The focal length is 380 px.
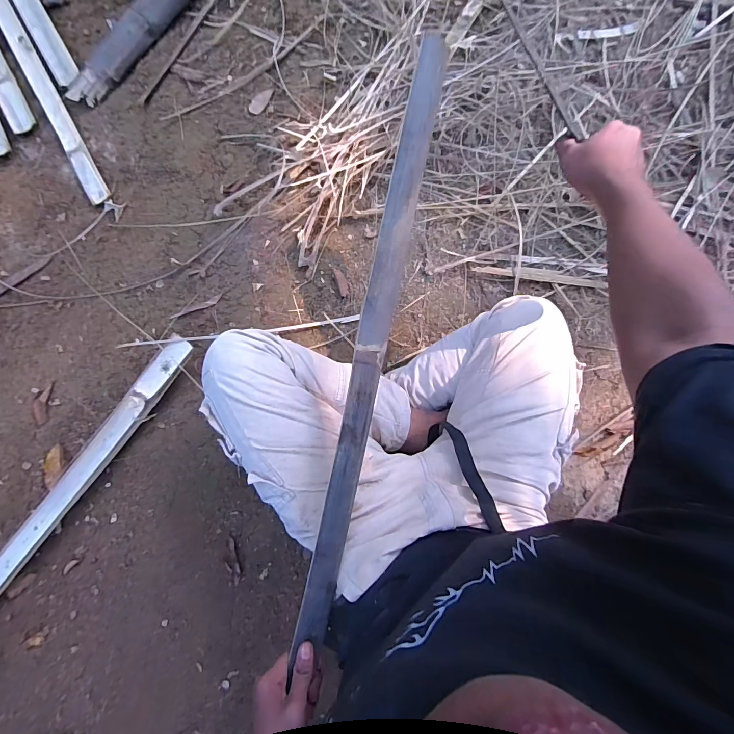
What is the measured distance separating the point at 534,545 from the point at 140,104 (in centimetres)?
112.4

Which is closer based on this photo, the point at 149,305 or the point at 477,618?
the point at 477,618

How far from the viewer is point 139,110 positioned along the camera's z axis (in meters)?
0.852

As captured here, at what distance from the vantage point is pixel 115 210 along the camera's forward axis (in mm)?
836

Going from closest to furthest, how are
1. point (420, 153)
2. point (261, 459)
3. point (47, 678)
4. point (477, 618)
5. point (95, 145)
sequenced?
1. point (477, 618)
2. point (420, 153)
3. point (261, 459)
4. point (47, 678)
5. point (95, 145)

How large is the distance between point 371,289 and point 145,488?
646mm

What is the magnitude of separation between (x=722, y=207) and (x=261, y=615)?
120.2 centimetres

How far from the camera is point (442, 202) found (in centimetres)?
78.7

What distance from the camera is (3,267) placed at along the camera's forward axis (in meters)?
0.835

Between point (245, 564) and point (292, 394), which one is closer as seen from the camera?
point (292, 394)

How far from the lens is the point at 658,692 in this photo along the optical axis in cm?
15.6

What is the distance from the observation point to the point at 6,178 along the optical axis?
856mm

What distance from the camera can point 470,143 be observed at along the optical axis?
2.571 feet

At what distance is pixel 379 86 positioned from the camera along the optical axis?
2.584 ft

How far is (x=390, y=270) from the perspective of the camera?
0.455 metres

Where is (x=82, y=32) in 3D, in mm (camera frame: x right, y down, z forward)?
(-663, -781, 877)

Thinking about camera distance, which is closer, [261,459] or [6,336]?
[261,459]

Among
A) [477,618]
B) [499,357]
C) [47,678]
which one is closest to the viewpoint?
[477,618]

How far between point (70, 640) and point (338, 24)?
1.402m

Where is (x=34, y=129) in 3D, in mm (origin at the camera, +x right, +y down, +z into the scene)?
(-763, -546, 863)

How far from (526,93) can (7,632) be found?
4.878 ft

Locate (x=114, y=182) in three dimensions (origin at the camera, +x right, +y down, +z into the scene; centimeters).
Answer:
(-56.3, -41.2, 84.0)

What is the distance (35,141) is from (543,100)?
44.07 inches
